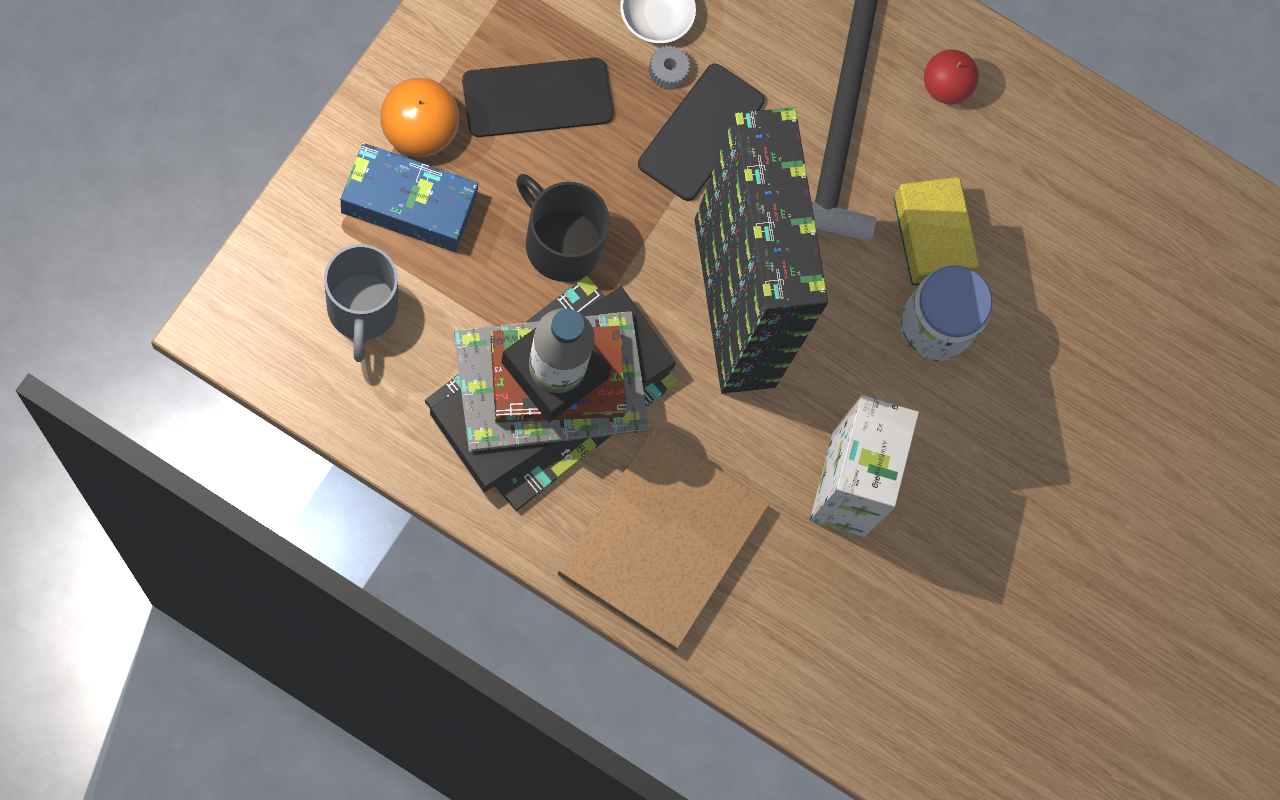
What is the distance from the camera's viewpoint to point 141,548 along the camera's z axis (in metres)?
2.59

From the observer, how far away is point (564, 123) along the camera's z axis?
2.41 m

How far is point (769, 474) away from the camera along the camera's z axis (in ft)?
7.69

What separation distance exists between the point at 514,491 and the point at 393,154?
0.38m

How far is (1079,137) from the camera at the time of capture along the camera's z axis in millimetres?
2480

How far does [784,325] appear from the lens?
2132 mm

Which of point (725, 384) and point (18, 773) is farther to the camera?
point (18, 773)

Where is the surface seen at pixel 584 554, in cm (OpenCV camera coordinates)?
(-5.7, 15.7, 228.1)

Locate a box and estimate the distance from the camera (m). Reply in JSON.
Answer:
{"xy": [409, 197], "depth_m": 2.334}

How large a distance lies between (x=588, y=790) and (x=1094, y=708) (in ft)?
1.78

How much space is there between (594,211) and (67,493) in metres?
1.18

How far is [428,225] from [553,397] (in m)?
0.25

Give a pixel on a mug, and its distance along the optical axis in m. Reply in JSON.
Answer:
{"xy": [361, 294], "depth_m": 2.344}

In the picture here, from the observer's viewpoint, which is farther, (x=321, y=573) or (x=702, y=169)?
(x=702, y=169)

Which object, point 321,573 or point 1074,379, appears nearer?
point 321,573

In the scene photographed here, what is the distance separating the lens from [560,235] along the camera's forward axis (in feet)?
7.82

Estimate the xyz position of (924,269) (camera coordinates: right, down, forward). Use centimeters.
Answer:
(30.2, -13.9, 237.9)

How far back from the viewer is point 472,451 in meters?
2.27

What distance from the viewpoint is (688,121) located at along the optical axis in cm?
242.7
